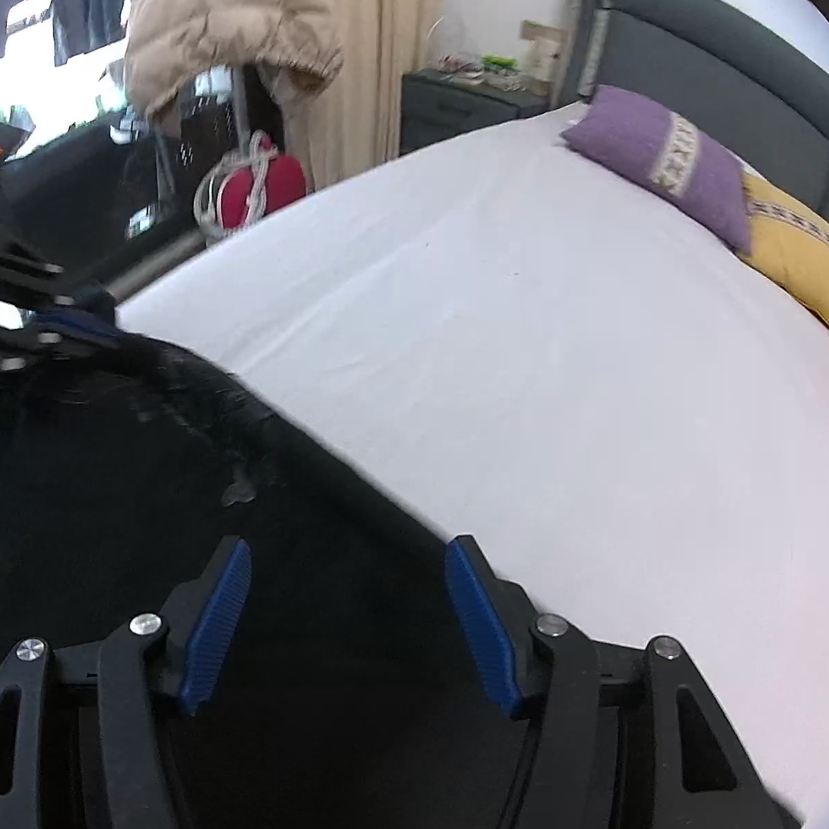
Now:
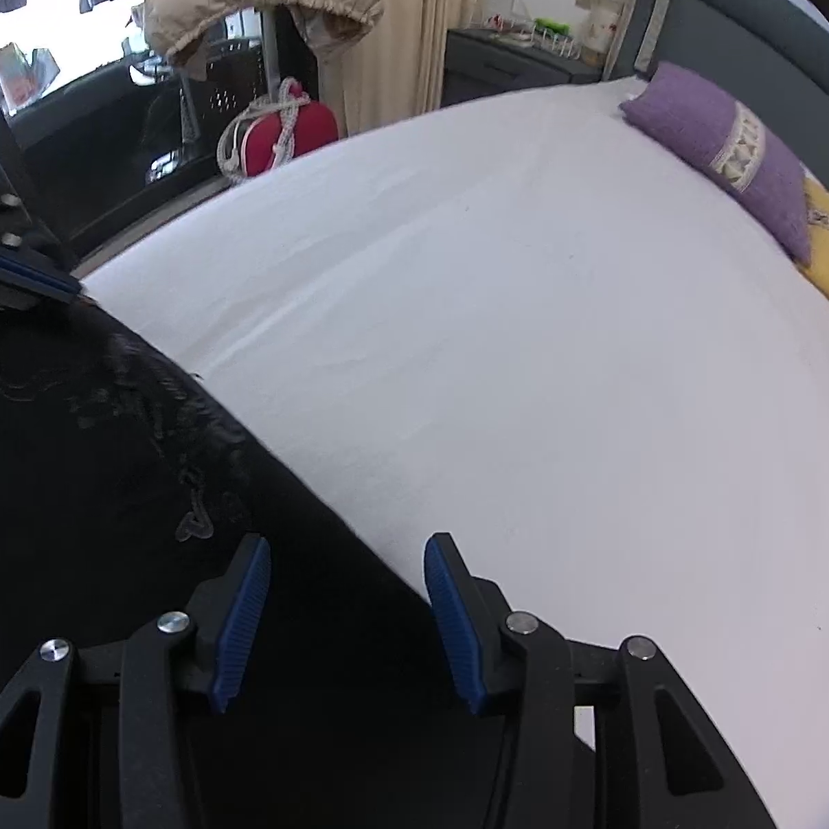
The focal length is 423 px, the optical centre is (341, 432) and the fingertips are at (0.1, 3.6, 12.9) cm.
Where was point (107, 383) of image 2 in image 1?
[159, 389]
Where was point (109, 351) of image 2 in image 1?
[161, 364]
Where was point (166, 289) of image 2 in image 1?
[185, 322]
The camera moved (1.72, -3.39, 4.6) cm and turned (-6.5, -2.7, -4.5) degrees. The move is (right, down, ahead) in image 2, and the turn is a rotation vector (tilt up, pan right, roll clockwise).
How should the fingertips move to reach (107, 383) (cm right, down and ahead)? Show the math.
Match in image 1: (159, 389)
Lens distortion: too large to triangulate
Depth by eye ≈ 19.3 cm
Right of the camera ≈ -12.1 cm
Down from the camera ≈ -2.5 cm
Offset = (right, down, depth) − fingertips = (-12.1, -2.5, 19.3) − (0.1, 3.6, 12.9) = (-12.2, -6.1, 6.4) cm
Between the fingers? no
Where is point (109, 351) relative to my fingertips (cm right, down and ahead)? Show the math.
Match in image 1: (161, 364)
Lens distortion: too large to triangulate
Depth by eye ≈ 19.8 cm
Right of the camera ≈ -12.4 cm
Down from the camera ≈ -4.3 cm
Offset = (right, down, depth) − fingertips = (-12.4, -4.3, 19.8) − (0.1, 3.6, 12.9) = (-12.5, -7.9, 6.9) cm
Between the fingers? no
